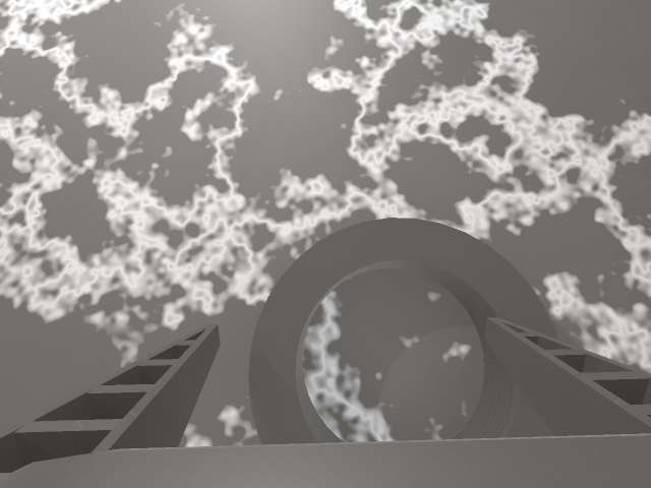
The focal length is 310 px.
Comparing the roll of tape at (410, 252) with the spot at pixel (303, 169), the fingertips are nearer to the roll of tape at (410, 252).
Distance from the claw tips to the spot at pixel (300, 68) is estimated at 0.134 metres.
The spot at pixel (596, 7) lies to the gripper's right.
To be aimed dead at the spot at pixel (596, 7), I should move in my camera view up.
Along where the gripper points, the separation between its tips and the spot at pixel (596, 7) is 0.097 metres.
